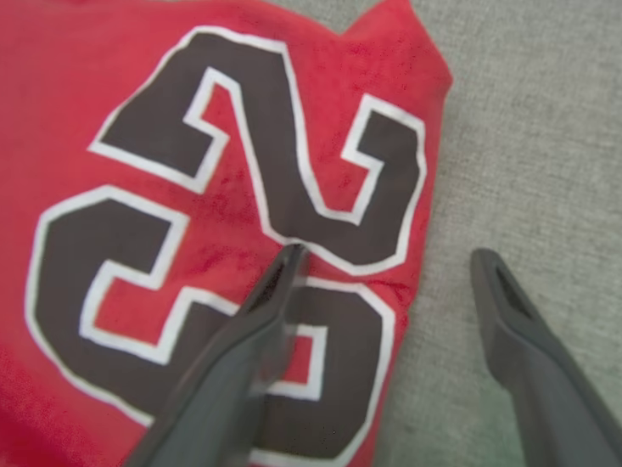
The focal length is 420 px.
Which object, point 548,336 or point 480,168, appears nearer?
point 548,336

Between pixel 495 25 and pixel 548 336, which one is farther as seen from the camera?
pixel 495 25

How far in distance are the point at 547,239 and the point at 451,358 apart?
0.038 m

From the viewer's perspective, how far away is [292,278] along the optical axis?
90 mm

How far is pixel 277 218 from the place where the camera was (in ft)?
0.335

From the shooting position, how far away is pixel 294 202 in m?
0.101

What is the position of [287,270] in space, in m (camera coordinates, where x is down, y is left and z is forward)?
(0.008, 0.005, 0.093)

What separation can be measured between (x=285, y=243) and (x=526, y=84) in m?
0.083

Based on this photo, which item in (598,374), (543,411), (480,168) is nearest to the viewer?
(543,411)

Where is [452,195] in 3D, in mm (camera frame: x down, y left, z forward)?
(-10, -38, 107)

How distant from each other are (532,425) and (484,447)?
0.092ft

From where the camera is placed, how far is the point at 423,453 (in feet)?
0.301

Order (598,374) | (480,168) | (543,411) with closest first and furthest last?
(543,411)
(598,374)
(480,168)

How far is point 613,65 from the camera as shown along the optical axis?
106 mm

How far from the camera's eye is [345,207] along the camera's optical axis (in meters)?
0.098

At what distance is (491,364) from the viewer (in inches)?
3.20

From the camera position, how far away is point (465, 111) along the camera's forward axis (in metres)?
0.114

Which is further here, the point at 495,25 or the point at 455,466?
the point at 495,25

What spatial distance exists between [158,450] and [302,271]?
1.73 inches

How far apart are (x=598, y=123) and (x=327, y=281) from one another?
8.5 centimetres

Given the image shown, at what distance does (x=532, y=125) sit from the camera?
0.350ft

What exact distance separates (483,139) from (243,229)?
6.8cm

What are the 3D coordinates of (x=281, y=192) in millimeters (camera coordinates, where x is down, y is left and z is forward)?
(-10, 7, 102)
